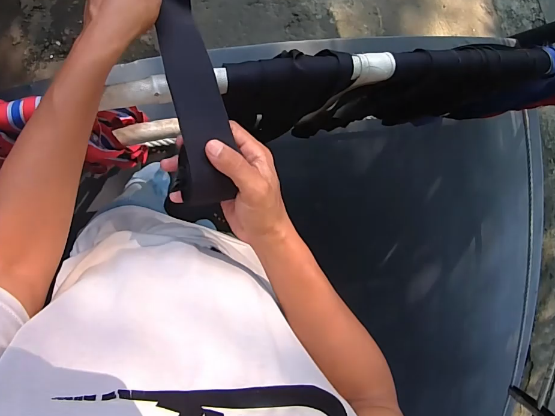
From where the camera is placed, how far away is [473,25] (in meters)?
2.846

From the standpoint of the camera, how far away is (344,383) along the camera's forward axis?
37.0 centimetres

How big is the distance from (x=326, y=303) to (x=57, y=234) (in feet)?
0.902

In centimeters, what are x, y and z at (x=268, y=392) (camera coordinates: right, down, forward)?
(-0.2, 13.3, 24.2)

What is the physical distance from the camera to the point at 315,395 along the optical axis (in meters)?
0.260

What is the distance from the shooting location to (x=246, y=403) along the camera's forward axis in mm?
223

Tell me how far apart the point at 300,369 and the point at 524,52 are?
1.789 ft

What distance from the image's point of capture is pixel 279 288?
1.273 ft

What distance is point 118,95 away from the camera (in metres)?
0.329

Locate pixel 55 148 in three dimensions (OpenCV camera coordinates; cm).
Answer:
(-18.1, -4.5, 26.1)

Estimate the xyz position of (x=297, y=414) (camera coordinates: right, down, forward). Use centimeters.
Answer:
(1.9, 14.5, 23.1)

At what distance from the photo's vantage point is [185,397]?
0.203m

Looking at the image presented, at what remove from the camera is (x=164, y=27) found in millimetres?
335

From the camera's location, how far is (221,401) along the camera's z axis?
0.215m

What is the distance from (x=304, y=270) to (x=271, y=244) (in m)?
0.044

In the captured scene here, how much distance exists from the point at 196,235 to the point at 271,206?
0.191m
